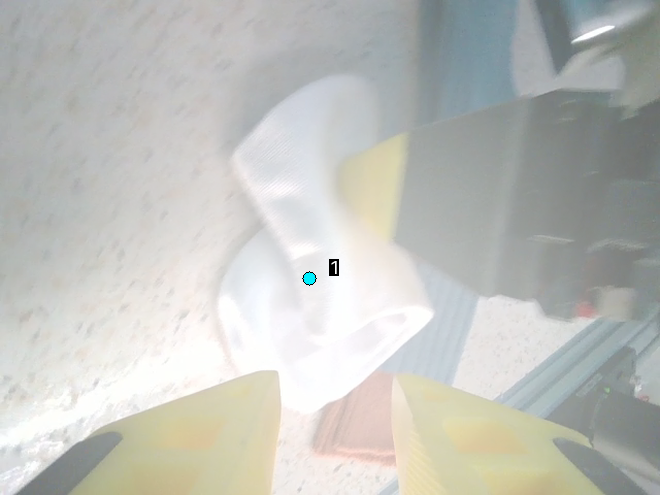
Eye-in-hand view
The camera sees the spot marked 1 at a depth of 15cm.
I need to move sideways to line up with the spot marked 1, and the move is 1cm to the left.
